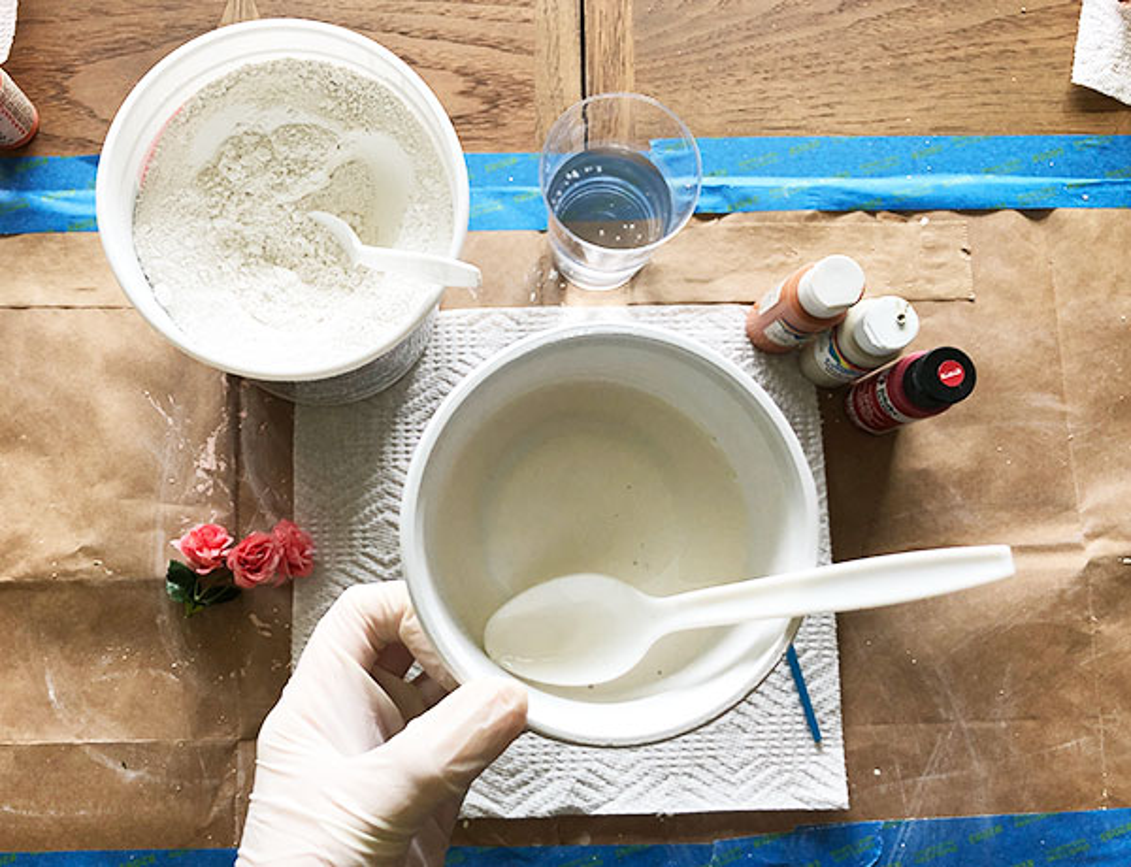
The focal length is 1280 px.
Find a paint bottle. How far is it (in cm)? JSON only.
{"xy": [911, 389], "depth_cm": 56.4}
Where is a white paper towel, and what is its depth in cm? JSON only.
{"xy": [540, 766], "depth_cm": 58.5}
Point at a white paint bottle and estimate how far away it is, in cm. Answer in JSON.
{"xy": [860, 342], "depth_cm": 56.7}
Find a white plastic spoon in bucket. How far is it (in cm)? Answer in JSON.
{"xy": [638, 621], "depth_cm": 49.1}
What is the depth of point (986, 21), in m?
0.637
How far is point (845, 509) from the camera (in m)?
0.612
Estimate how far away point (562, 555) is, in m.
0.522
